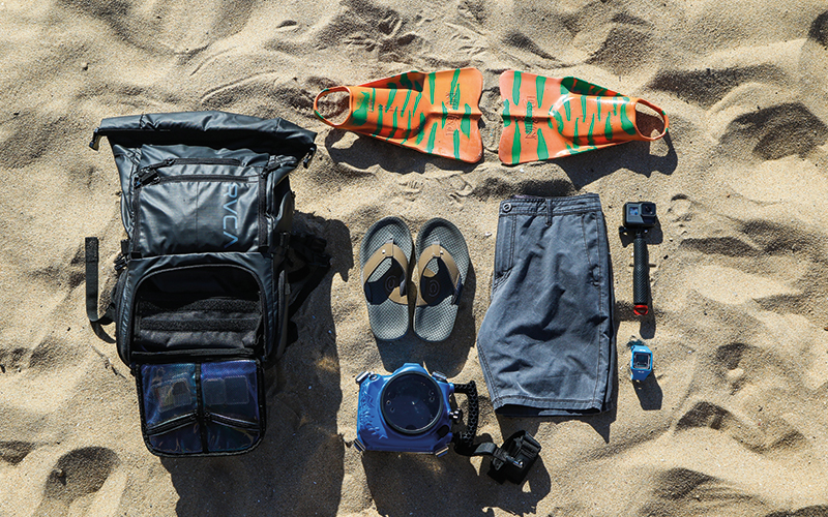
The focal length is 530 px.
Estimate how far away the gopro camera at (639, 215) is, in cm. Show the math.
Opposite edges: (623, 215), (656, 215)
Real size ~ 19.5 cm
Size in the image = 656 - 623 = 33 px
Depth = focal length * real size / size in the image = 530 * 19.5 / 33 = 313.2 cm
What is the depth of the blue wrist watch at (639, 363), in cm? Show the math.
Opposite edges: (642, 345), (640, 381)
Real size ~ 20.6 cm
Size in the image = sqrt((642 - 640)**2 + (381 - 345)**2) = 36 px
Depth = focal length * real size / size in the image = 530 * 20.6 / 36 = 303.3 cm
